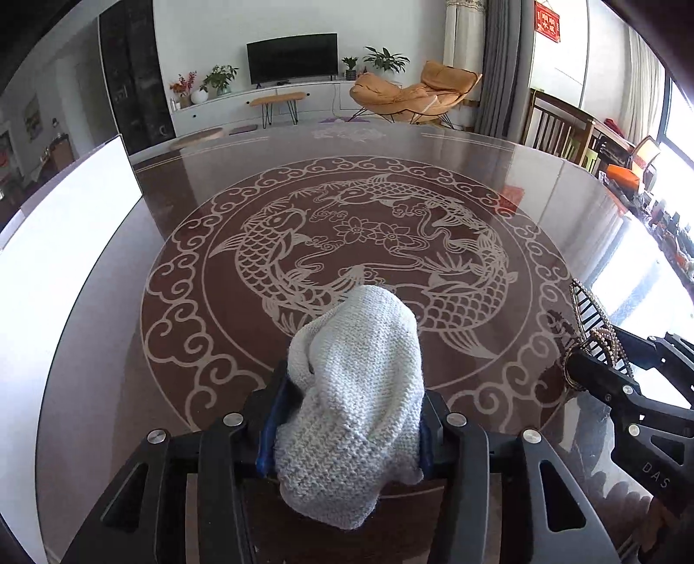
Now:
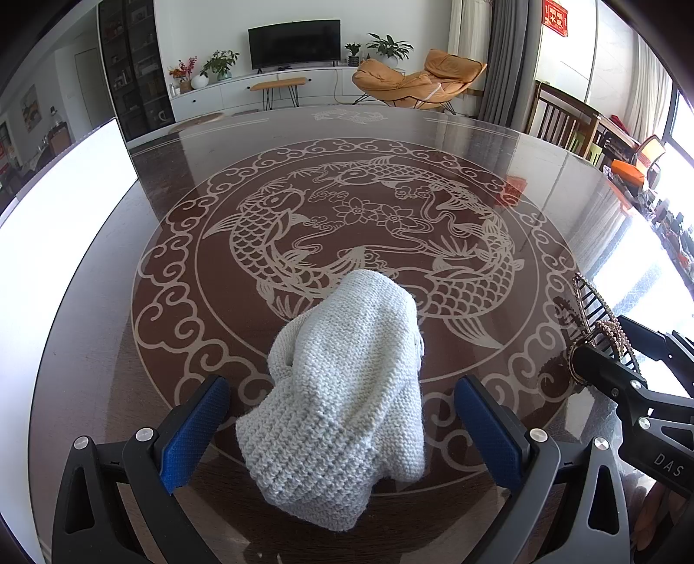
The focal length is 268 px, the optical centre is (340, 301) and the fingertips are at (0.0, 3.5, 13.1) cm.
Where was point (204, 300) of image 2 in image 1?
[212, 316]
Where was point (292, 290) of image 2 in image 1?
[296, 307]
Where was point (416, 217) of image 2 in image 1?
[412, 235]
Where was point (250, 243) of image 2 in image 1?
[255, 262]
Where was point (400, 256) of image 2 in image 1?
[398, 273]
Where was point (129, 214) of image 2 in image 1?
[135, 231]
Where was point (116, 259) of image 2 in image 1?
[123, 276]
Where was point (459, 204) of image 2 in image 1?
[454, 220]
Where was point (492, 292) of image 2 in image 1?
[486, 304]
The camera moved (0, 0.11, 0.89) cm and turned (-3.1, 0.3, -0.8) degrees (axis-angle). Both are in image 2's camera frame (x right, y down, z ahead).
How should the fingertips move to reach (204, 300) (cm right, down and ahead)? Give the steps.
Match in image 1: (212, 316)
Lens distortion: small
Corrected for the turn = (212, 316) rotated by (3.1, -0.3, 0.8) degrees = (210, 300)
Parallax in x = 210 - 204 = 6 px, too small to triangulate
Depth by eye ~ 14.1 cm
Right of the camera ~ -7.8 cm
Down from the camera ~ -0.1 cm
Offset = (right, down, depth) - fingertips = (-7.8, -0.1, 14.1) - (0.0, 3.5, 13.1) = (-7.8, -3.6, 1.0) cm
Between the fingers? no
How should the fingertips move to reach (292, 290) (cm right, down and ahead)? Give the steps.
Match in image 1: (296, 307)
Lens distortion: small
Corrected for the turn = (296, 307) rotated by (3.1, -0.3, 0.8) degrees = (295, 292)
Parallax in x = 295 - 292 = 3 px, too small to triangulate
Depth by eye ~ 14.5 cm
Right of the camera = (x - centre x) * depth / focal length = (292 - 340) * 14.5 / 268 = -2.6 cm
Down from the camera = (y - centre y) * depth / focal length = (290 - 301) * 14.5 / 268 = -0.6 cm
Offset = (right, down, depth) - fingertips = (-2.6, -0.6, 14.5) - (0.0, 3.5, 13.1) = (-2.6, -4.1, 1.4) cm
Between the fingers? no
